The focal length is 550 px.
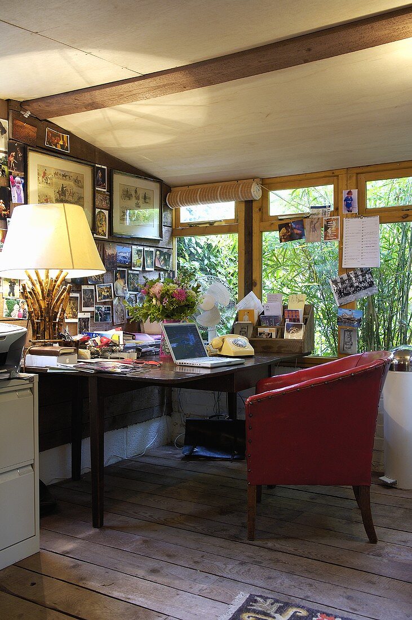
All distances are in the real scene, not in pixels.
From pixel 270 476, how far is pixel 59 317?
1.47 metres

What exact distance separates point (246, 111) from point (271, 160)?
0.68 meters

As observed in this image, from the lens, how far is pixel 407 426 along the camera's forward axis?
10.7 ft

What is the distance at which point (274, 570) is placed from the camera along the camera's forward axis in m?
2.23

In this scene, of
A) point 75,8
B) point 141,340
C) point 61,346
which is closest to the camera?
point 75,8

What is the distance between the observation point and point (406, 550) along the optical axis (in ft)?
7.95

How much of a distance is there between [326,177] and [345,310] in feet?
3.08

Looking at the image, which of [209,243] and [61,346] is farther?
[209,243]

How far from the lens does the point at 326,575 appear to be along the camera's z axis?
219cm

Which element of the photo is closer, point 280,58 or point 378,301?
point 280,58

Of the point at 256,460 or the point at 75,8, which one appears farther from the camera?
the point at 256,460

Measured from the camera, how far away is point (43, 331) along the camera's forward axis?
305 cm

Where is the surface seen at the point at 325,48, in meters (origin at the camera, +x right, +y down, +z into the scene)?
(0.51, -1.11, 2.34)

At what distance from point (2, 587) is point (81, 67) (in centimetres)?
230

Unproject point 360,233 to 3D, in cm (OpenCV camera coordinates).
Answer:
(104, -51, 372)

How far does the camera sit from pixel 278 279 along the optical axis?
4043mm

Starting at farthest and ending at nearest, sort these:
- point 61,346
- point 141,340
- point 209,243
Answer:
point 209,243 > point 141,340 > point 61,346

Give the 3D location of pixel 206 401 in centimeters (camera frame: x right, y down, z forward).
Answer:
(0, 70, 429)

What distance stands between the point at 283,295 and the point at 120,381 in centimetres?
166

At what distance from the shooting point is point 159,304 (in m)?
3.28

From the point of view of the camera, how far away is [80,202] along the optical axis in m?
3.54

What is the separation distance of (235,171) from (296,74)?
134 cm

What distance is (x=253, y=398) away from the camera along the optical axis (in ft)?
8.16
